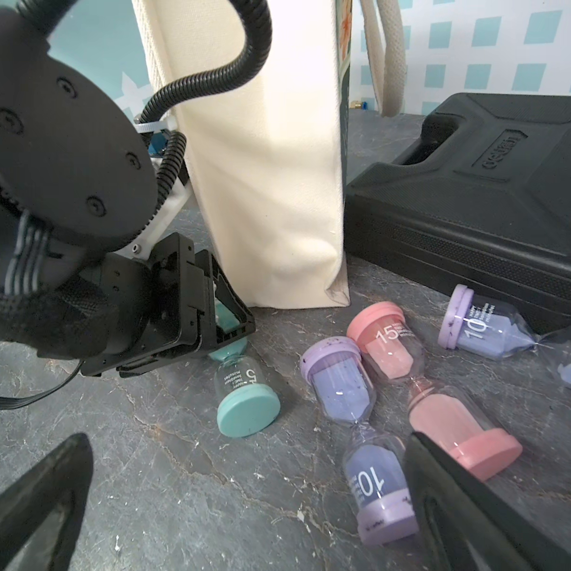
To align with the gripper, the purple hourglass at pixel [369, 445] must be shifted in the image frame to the left.
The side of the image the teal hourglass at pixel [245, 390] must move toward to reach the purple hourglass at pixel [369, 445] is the right.
